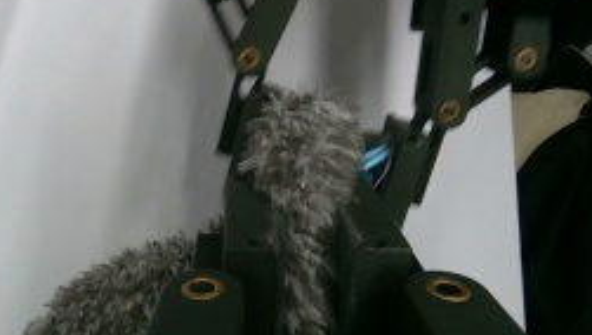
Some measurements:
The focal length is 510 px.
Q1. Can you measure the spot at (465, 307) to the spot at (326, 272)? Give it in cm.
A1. ~2.3 centimetres

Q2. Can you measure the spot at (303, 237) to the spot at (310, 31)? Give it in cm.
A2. ~14.2 centimetres

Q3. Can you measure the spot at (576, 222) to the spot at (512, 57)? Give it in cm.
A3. ~19.2 centimetres

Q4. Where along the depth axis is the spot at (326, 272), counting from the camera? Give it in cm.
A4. ~8.5 centimetres

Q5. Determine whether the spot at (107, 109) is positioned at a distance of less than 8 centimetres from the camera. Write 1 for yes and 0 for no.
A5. 0

